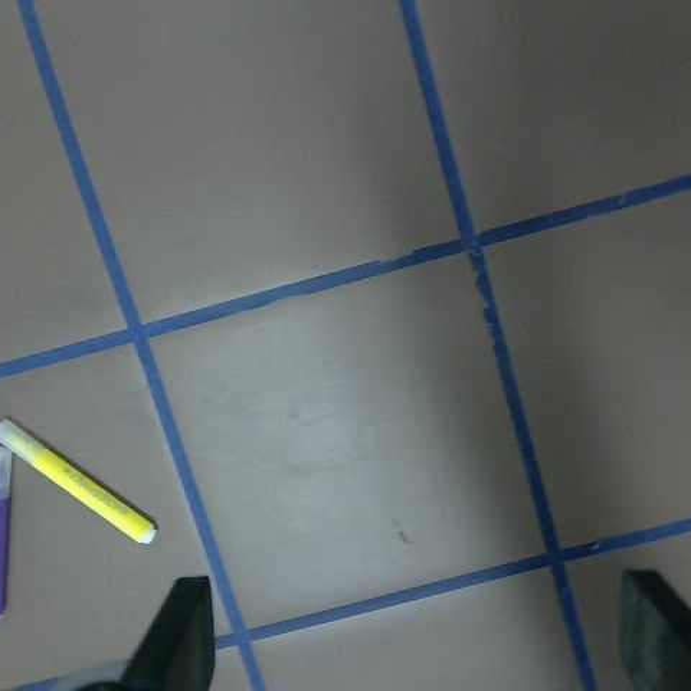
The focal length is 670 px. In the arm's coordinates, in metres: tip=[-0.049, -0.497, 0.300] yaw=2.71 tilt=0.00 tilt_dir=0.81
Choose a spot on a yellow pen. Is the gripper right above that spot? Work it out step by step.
Yellow pen: pixel (9, 435)
Spot straight below the gripper: (382, 378)
Gap right in the picture ≈ -0.264 m
Gap up in the picture ≈ -0.034 m
Picture right, in the arm's axes = (cos(yaw), sin(yaw)) = (cos(2.71), sin(2.71)) = (-0.908, 0.418)
Picture up, in the arm's axes = (-sin(yaw), cos(yaw)) = (-0.418, -0.908)
Move = gap right × picture right + gap up × picture up = -0.264 × (-0.908, 0.418) + (-0.034) × (-0.418, -0.908) = (0.254, -0.079) m
New position = tip + move = (-0.049, -0.497) + (0.254, -0.079) = (0.205, -0.576) m
Length of the move = √(0.254² + (-0.079)²) = 0.266 m
Lined up (within 0.02 m)? 0.266 ≥ 0.02, so no
